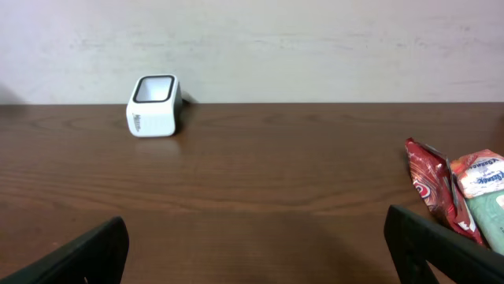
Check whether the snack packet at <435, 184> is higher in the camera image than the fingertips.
yes
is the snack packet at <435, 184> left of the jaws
no
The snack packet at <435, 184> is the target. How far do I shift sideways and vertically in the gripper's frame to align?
right by 241 millimeters and down by 118 millimeters
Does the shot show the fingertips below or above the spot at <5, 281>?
above
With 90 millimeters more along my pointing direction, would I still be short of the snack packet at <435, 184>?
yes
